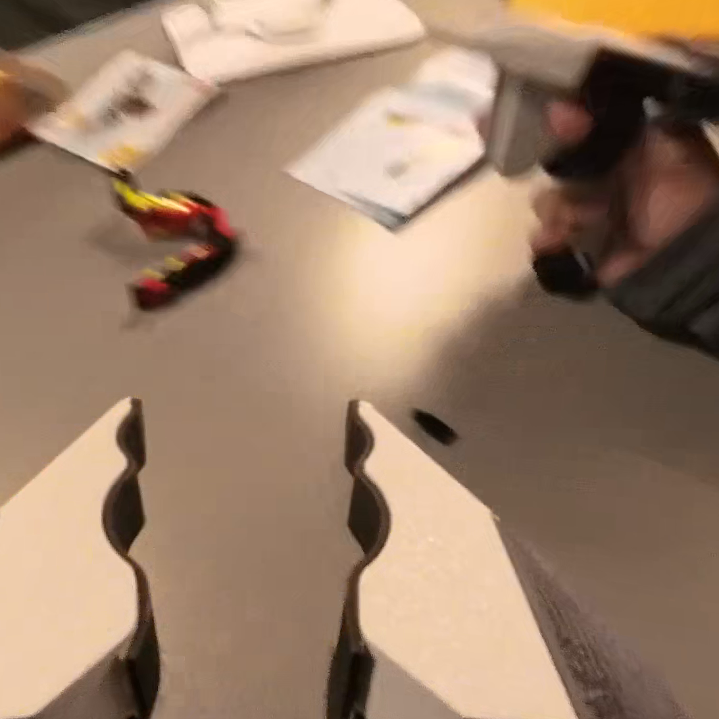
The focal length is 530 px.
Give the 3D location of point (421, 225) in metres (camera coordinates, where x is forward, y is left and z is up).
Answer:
(0.394, -0.035, 0.083)

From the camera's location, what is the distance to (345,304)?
0.34m

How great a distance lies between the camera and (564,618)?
0.08 m

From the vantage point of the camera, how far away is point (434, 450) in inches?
10.73

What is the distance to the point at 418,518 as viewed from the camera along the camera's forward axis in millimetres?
94

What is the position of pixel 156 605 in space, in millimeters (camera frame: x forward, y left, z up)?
(203, 88, -107)

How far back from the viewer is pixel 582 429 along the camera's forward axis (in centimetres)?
28.9

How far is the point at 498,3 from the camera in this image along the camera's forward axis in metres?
0.63

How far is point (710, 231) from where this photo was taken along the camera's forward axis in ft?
1.01

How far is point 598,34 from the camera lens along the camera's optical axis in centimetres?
27.2

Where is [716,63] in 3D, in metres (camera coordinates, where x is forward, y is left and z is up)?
(0.276, -0.137, 0.112)

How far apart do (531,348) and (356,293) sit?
105mm

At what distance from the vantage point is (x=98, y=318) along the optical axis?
0.32 m
